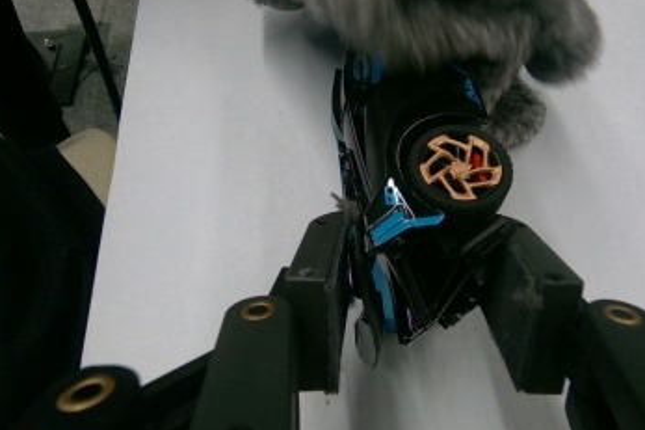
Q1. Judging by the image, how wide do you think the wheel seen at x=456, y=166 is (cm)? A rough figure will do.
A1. Approx. 2 centimeters

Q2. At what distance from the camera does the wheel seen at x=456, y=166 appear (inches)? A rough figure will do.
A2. Approx. 3 inches

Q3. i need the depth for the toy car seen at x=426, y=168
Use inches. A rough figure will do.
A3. Approx. 3 inches

